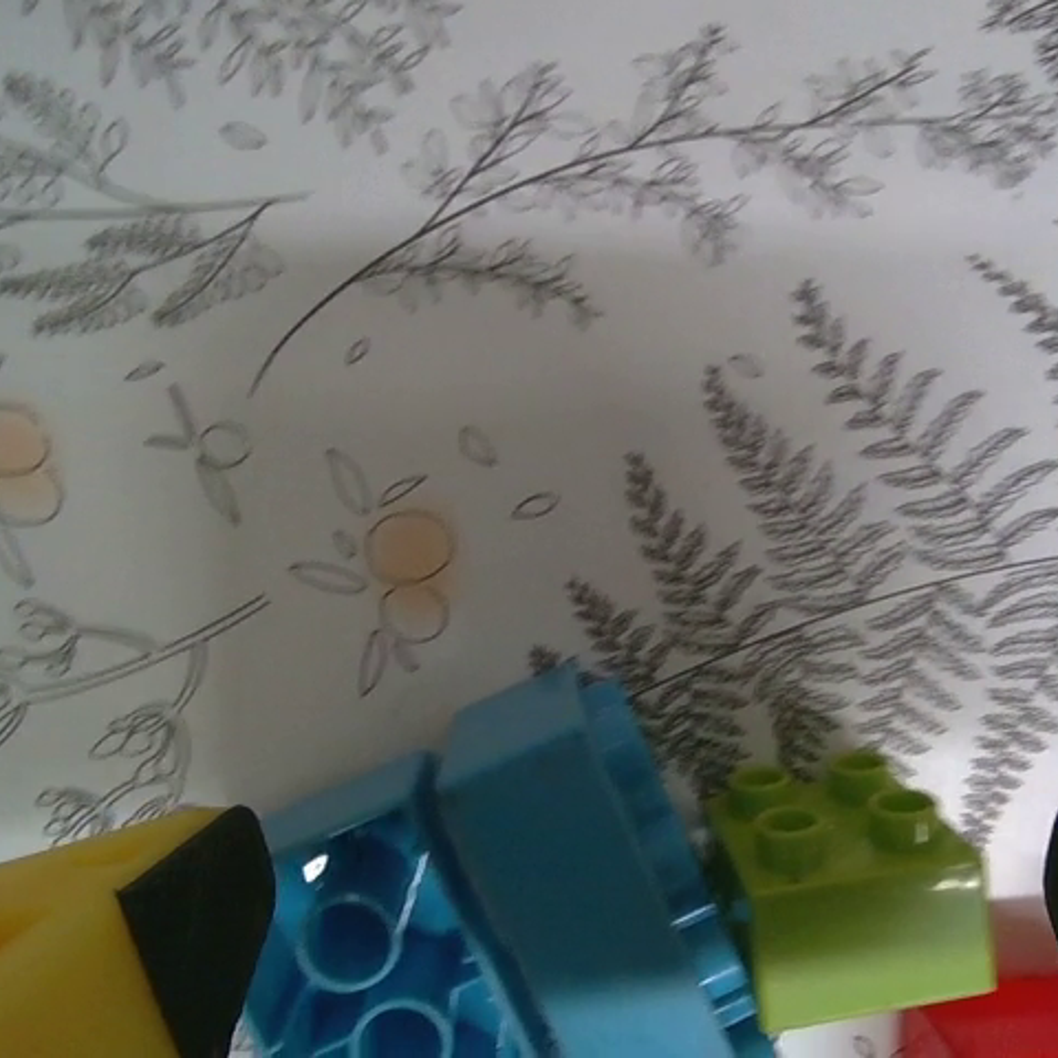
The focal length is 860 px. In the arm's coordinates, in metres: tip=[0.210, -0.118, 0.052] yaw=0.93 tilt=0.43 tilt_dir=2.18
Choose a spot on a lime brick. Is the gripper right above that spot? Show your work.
Lime brick: pixel (854, 893)
Where the gripper would land: (642, 807)
Offset right in the image ≈ 0.029 m
Offset up in the image ≈ -0.015 m
Image right, in the arm's axes = (cos(yaw), sin(yaw)) = (cos(0.93), sin(0.93)) = (0.598, 0.802)
Image up, in the arm's axes = (-sin(yaw), cos(yaw)) = (-0.802, 0.598)
Move = offset right · image right + offset up · image up = 0.029 · (0.598, 0.802) + (-0.015) · (-0.802, 0.598) = (0.029, 0.014) m
Goal = tip + move = (0.210, -0.118) + (0.029, 0.014) = (0.239, -0.104) m
Length of the move = √(0.029² + 0.014²) = 0.032 m
Lined up (within 0.02 m)? 0.032 ≥ 0.02, so no
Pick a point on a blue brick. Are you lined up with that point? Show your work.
Blue brick: pixel (556, 871)
Where the gripper would land: (642, 807)
Offset right in the image ≈ -0.010 m
Offset up in the image ≈ -0.008 m
Image right, in the arm's axes = (cos(yaw), sin(yaw)) = (cos(0.93), sin(0.93)) = (0.598, 0.802)
Image up, in the arm's axes = (-sin(yaw), cos(yaw)) = (-0.802, 0.598)
Move = offset right · image right + offset up · image up = -0.010 · (0.598, 0.802) + (-0.008) · (-0.802, 0.598) = (0.000, -0.013) m
Goal = tip + move = (0.210, -0.118) + (0.000, -0.013) = (0.210, -0.131) m
Length of the move = √(0.000² + (-0.013)²) = 0.013 m
Lined up (within 0.02 m)? 0.013 < 0.02, so yes
